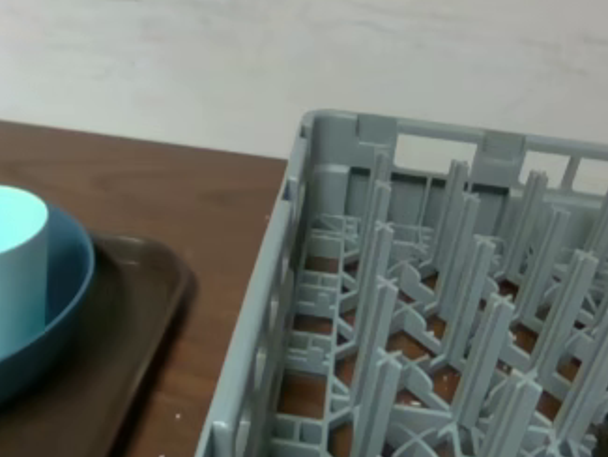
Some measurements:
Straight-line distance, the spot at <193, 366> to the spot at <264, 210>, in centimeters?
Best guess: 20.3 centimeters.
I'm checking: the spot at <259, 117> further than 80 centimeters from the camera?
No.
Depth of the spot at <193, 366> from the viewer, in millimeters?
Close to 349 millimeters.
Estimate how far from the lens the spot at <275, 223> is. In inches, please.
Roughly 11.8 inches.
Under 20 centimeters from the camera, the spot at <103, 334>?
No.
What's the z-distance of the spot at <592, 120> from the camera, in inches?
The depth is 22.6 inches.
